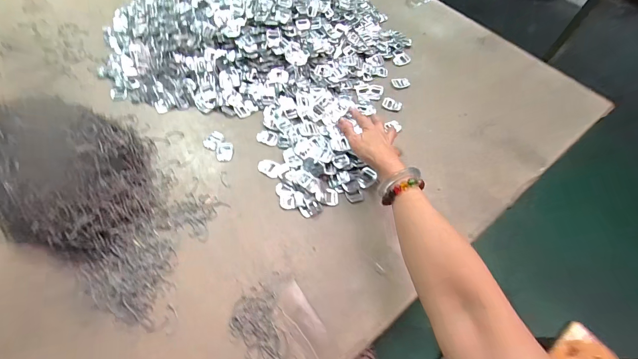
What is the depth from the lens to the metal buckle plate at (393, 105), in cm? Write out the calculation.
Edges: (382, 100), (401, 109)
True size parallel to the image plane ~ 4.4 cm
Apparent size = sqrt((401 - 382)**2 + (109 - 100)**2) = 21 px
Focal length ~ 300 px
Depth = focal length * true size / apparent size = 300 * 4.4 / 21 = 62.9 cm
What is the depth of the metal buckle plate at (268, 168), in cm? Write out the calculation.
Edges: (257, 164), (280, 164)
True size parallel to the image plane ~ 4.1 cm
Apparent size = 280 - 257 = 23 px
Depth = focal length * true size / apparent size = 300 * 4.1 / 23 = 53.5 cm
